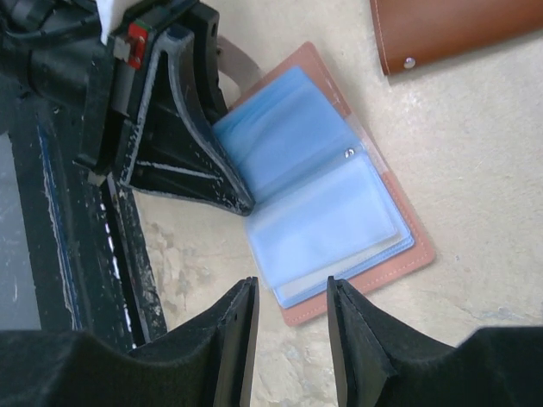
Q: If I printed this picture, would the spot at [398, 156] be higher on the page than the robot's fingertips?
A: Yes.
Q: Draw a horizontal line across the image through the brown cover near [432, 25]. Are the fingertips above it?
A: No.
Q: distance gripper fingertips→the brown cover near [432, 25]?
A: About 0.167 metres.
